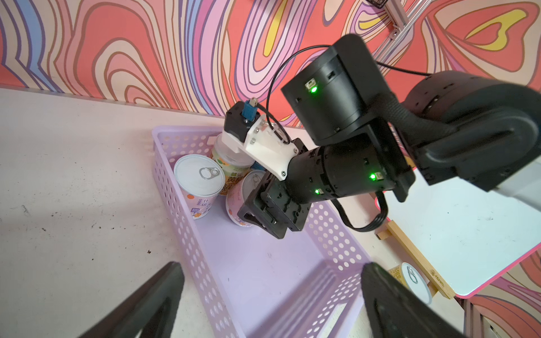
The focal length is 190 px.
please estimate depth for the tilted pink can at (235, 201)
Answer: Approx. 30.2 cm
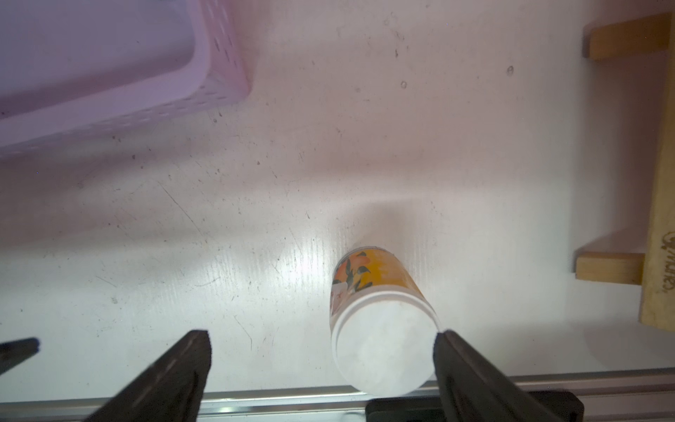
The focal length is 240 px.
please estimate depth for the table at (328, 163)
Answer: Approx. 19.2 cm
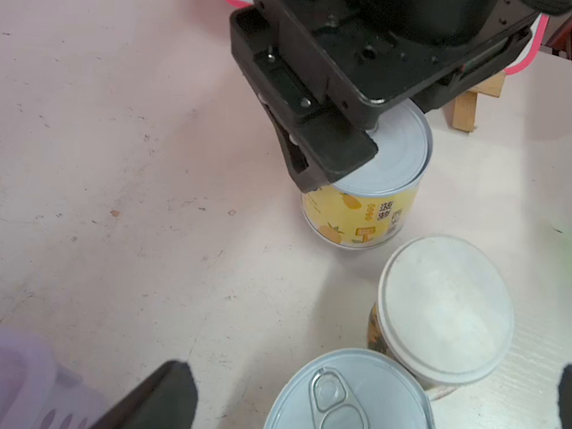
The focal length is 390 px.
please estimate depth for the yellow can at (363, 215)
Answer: Approx. 20.4 cm
